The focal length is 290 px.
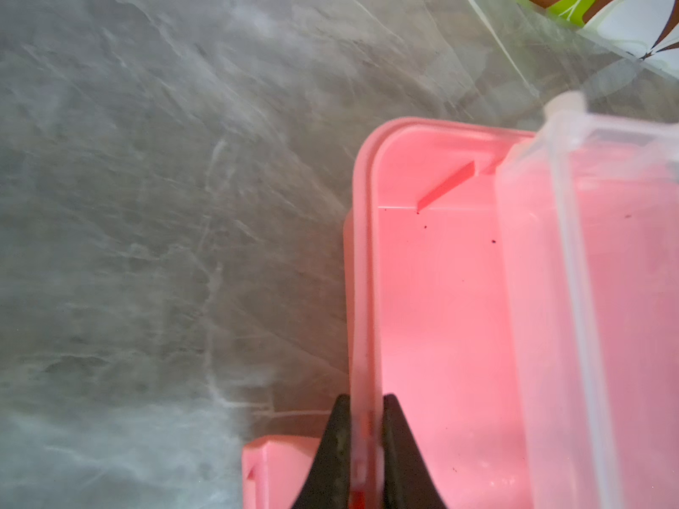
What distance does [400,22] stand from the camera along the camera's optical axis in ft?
0.641

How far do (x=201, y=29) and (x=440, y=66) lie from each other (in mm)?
153

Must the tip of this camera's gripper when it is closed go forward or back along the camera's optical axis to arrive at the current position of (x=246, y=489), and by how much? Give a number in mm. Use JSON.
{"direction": "forward", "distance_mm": 37}

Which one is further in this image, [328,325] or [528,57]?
[528,57]

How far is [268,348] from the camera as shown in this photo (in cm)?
14.4

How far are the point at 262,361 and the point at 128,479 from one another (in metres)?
0.063

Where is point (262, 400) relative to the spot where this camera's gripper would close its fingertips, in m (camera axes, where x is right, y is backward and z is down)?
(-0.044, -0.046, 0.015)

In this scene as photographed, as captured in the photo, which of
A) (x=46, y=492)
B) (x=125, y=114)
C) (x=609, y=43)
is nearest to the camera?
(x=46, y=492)

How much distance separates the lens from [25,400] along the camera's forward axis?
11.9 centimetres

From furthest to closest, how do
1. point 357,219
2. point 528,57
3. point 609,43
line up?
point 609,43
point 528,57
point 357,219

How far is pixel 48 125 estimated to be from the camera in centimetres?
13.3

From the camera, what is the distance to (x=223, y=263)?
0.144 metres

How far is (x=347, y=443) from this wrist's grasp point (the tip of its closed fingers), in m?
0.021

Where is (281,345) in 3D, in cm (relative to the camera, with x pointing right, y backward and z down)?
(-2.8, -14.6, 4.2)

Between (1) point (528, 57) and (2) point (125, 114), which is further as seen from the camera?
(1) point (528, 57)

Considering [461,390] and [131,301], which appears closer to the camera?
[131,301]

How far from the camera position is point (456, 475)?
6.02 inches

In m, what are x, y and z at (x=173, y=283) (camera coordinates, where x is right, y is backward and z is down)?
(-0.074, -0.137, 0.012)

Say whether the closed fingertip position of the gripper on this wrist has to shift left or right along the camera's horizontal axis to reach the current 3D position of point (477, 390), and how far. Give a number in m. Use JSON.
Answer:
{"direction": "right", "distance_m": 0.072}

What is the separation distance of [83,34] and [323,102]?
0.367ft

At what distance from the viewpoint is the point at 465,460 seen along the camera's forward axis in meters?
0.154

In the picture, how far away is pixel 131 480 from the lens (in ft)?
0.406

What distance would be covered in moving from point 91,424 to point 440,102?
247 mm

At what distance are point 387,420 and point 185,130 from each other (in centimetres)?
15.0

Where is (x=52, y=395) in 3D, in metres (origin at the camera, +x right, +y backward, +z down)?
(-0.110, -0.121, 0.051)

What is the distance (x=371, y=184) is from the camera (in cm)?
9.4

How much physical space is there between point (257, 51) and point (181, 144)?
0.218 feet
